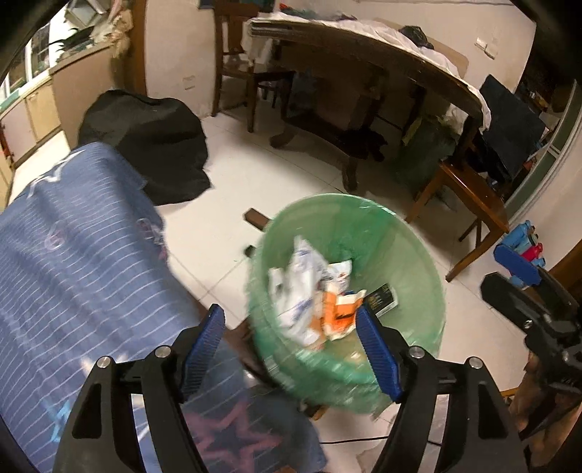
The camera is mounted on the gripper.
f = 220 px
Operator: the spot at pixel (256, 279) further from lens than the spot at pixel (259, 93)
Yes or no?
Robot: No
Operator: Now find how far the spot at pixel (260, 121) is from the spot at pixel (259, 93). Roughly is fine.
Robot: Around 572 mm
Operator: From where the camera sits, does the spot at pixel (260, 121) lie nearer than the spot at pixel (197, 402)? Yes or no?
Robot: No
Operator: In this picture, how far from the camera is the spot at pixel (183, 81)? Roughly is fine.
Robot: Around 1022 mm
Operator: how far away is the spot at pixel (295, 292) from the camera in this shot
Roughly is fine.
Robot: Around 250 mm
